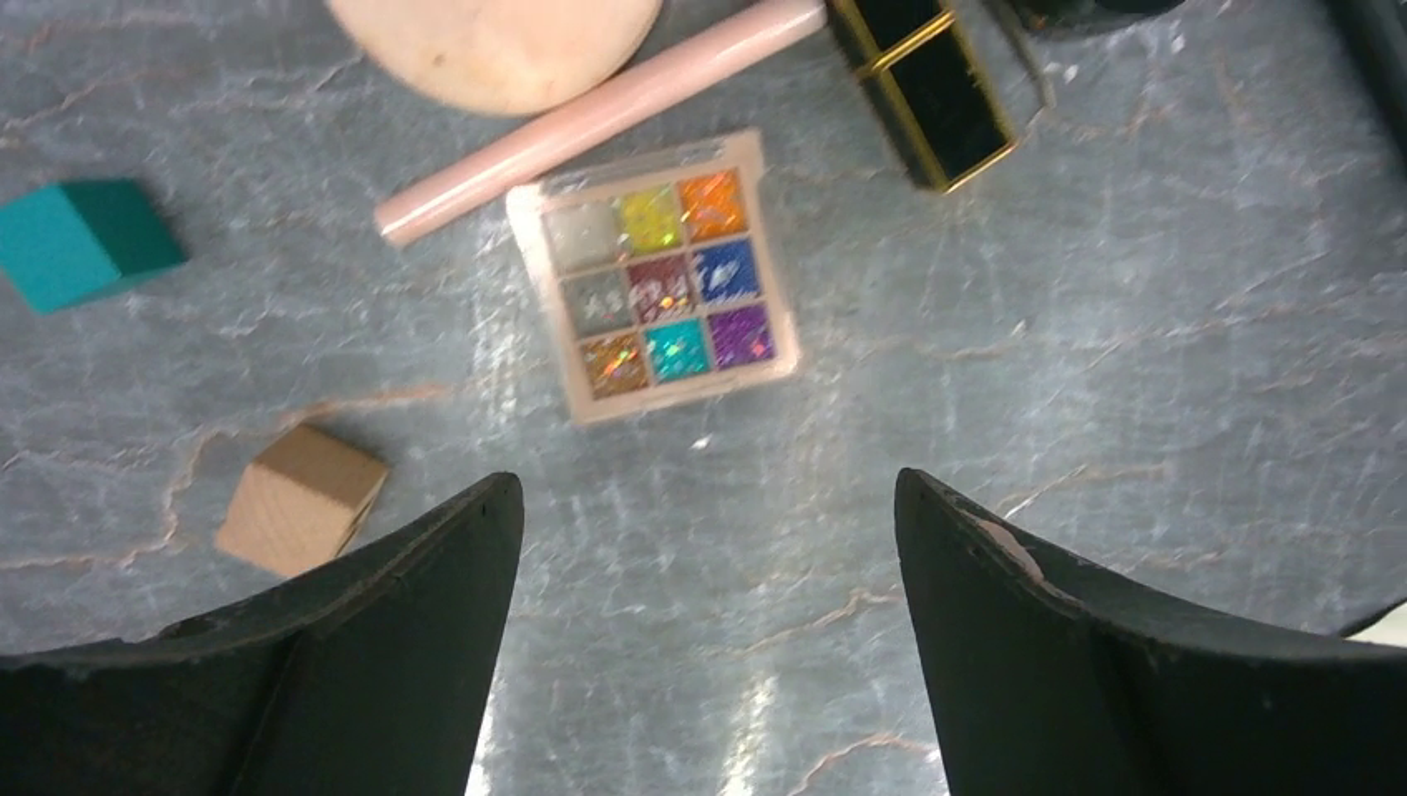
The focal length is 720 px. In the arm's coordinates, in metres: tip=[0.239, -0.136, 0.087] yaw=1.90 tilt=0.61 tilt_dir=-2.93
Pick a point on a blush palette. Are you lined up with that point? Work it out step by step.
Blush palette: pixel (642, 236)
Where the gripper would land if lowered straight down: (689, 401)
Offset right in the picture: about -0.012 m
Offset up in the picture: about 0.048 m
Picture right, in the arm's axes = (cos(yaw), sin(yaw)) = (cos(1.90), sin(1.90)) = (-0.323, 0.946)
Picture up, in the arm's axes = (-sin(yaw), cos(yaw)) = (-0.946, -0.323)
Move = offset right * picture right + offset up * picture up = -0.012 * (-0.323, 0.946) + 0.048 * (-0.946, -0.323) = (-0.042, -0.027) m
New position = tip + move = (0.239, -0.136) + (-0.042, -0.027) = (0.197, -0.163) m
Distance to move = sqrt((-0.042)^2 + (-0.027)^2) = 0.050 m
Lined up (within 0.02 m)? 0.050 >= 0.02, so no
